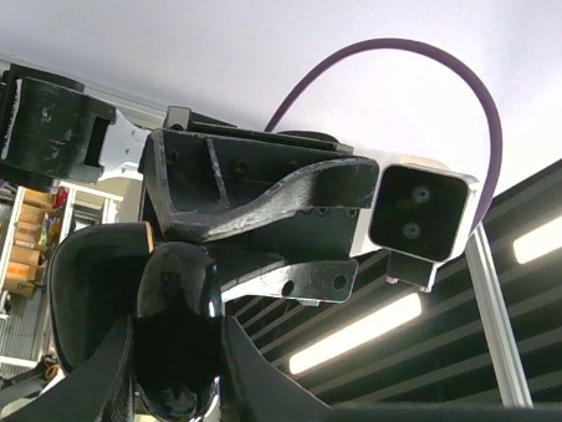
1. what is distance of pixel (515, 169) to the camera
104.1 centimeters
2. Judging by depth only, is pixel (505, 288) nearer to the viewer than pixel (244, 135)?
no
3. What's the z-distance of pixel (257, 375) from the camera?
9.6 centimeters
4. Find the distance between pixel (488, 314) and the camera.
101.3 centimeters
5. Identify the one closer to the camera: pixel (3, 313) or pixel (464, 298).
pixel (464, 298)
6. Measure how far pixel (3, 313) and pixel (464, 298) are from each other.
295.0 centimeters
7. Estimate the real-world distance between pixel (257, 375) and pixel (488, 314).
100.0 centimeters
